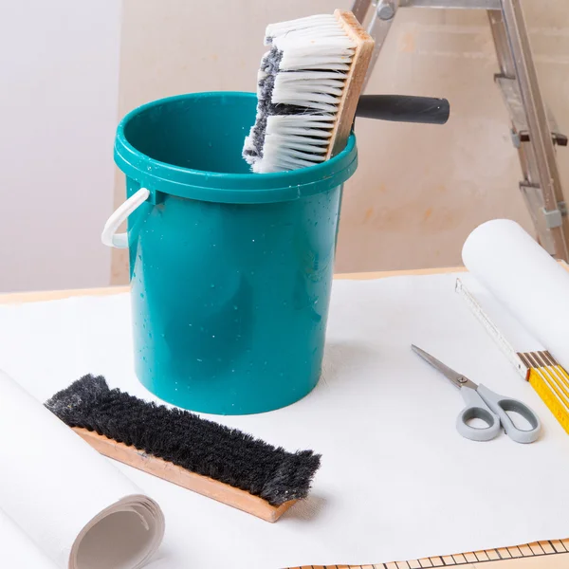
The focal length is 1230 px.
Quick one: depth of the scissors?
about 1.43 meters
Quick one: depth of the white bristle at (x=299, y=88)?
about 1.33 meters
Quick one: depth of the scrub brush at (x=186, y=448)?
about 1.31 meters
Quick one: depth of the teal plastic bucket?
about 1.33 meters
Quick one: depth of the bucket rim?
about 1.27 meters
Quick one: depth of the wooden brush block at (x=183, y=476)?
about 1.30 meters
What distance separates the spot at (x=31, y=465) from the camera?
about 1.17 meters
Identify the one closer to the camera: the spot at (x=280, y=161) or the spot at (x=487, y=270).
the spot at (x=280, y=161)
